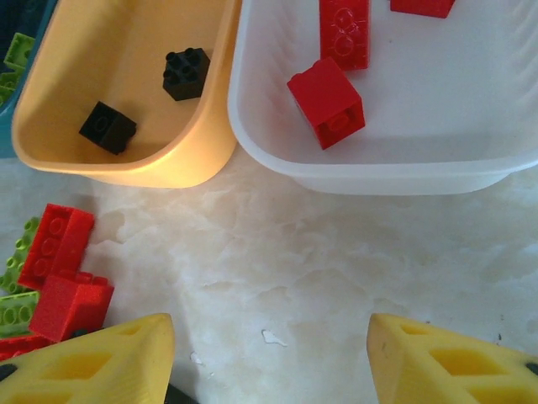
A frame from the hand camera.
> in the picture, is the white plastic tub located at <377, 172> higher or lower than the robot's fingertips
Higher.
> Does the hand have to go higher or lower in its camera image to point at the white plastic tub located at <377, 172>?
Up.
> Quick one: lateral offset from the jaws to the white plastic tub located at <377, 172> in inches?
Right 1.8 inches.
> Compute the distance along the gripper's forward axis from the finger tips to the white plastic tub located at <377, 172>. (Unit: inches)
2.5 inches.
